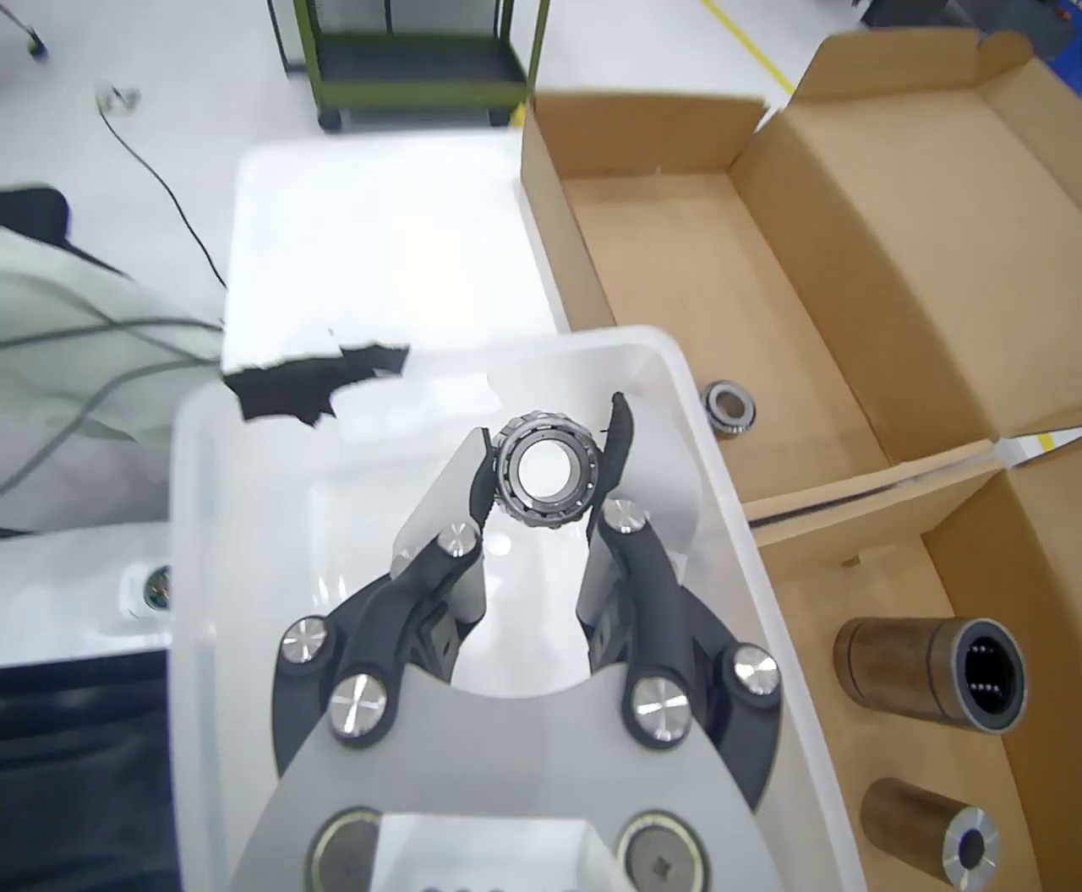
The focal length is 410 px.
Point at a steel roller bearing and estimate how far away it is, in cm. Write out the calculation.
Pixel: (538, 509)
Edges: (546, 412), (546, 526)
Size in the image = 526 - 412 = 114 px
Real size ~ 3.3 cm
Depth = focal length * real size / size in the image = 410 * 3.3 / 114 = 11.9 cm
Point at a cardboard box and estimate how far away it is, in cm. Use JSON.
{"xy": [877, 261], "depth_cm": 26.6}
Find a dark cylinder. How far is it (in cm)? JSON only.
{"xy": [952, 670], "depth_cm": 15.6}
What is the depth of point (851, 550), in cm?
22.4
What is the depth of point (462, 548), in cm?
8.4
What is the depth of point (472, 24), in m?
1.179
